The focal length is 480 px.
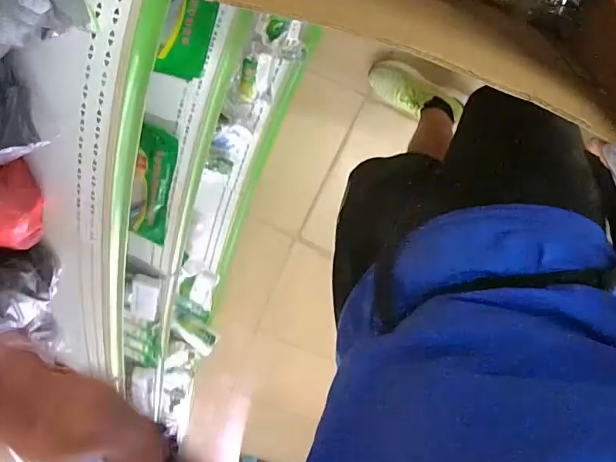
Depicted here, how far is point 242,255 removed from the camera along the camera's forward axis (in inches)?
74.02

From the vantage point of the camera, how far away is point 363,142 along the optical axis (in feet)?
4.636

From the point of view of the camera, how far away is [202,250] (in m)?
1.654

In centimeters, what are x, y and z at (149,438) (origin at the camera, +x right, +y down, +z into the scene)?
(-10.6, 12.5, 26.8)

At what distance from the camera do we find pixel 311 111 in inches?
52.89

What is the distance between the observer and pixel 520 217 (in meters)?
0.414

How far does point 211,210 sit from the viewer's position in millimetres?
1537

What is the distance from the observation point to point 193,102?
84.7cm

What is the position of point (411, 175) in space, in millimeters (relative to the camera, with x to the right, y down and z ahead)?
(146, -81, 670)

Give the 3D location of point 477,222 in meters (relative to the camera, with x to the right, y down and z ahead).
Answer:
(0.155, -0.009, 0.420)

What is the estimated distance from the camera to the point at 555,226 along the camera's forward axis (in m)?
0.399

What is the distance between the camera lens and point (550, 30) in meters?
0.628
